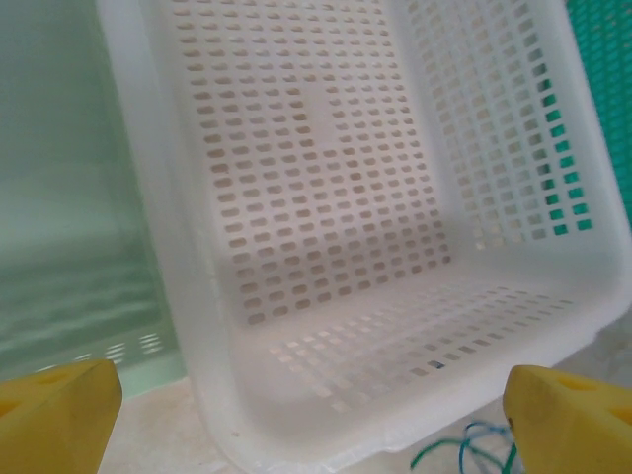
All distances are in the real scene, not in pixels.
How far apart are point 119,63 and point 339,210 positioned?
16.9 centimetres

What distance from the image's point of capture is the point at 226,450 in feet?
0.403

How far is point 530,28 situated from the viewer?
248 millimetres

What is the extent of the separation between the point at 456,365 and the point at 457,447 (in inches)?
6.24

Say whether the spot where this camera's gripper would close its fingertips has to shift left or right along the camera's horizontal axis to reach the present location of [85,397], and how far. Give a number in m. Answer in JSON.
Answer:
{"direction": "left", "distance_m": 0.049}

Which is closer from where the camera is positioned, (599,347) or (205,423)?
(205,423)

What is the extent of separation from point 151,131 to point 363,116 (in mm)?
195

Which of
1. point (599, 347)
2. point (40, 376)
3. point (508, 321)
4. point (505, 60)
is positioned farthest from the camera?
point (599, 347)

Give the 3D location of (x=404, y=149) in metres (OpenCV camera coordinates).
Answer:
(0.074, -0.070, 0.301)

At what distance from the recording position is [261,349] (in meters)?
0.230

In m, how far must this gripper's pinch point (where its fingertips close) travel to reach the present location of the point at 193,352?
0.048

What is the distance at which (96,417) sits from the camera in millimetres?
86

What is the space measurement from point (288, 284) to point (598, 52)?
353mm

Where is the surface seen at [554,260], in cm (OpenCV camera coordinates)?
(15.9, 1.3, 25.0)

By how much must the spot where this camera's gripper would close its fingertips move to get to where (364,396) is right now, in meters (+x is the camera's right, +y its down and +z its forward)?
(0.021, 0.028, 0.060)

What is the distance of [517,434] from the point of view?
9.0 centimetres

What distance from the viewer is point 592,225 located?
239 mm

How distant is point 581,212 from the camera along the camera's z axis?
245 millimetres

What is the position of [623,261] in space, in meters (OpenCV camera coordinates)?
(0.186, 0.012, 0.228)

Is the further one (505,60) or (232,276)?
(505,60)

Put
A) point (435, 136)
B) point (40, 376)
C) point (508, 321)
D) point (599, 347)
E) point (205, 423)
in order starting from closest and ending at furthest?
1. point (40, 376)
2. point (205, 423)
3. point (508, 321)
4. point (435, 136)
5. point (599, 347)

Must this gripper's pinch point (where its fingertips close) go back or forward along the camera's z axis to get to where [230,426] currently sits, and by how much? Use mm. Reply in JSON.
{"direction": "forward", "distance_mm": 30}

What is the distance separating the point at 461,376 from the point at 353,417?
5.6 cm

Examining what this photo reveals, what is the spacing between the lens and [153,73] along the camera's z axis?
134 millimetres

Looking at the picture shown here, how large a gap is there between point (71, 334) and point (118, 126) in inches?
4.55

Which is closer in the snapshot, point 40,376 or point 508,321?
point 40,376

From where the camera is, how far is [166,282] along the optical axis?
12.4cm
